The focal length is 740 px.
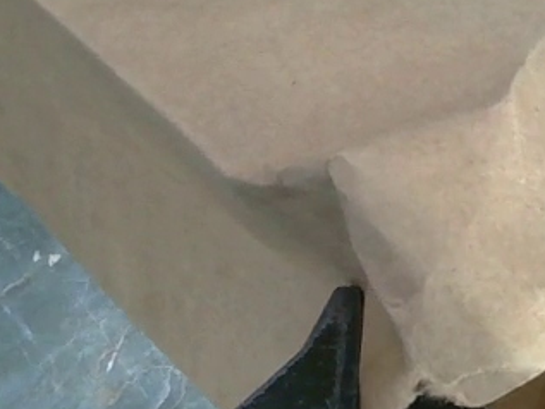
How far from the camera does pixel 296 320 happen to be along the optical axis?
5.97 inches

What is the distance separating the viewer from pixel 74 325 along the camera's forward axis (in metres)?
0.373

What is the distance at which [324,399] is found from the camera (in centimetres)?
9.0

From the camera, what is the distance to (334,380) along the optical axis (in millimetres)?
97

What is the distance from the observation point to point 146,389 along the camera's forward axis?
391 millimetres

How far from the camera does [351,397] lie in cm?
9.4

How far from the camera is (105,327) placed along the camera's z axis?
0.381m

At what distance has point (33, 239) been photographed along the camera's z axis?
364 millimetres

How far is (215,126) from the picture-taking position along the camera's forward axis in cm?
15.0
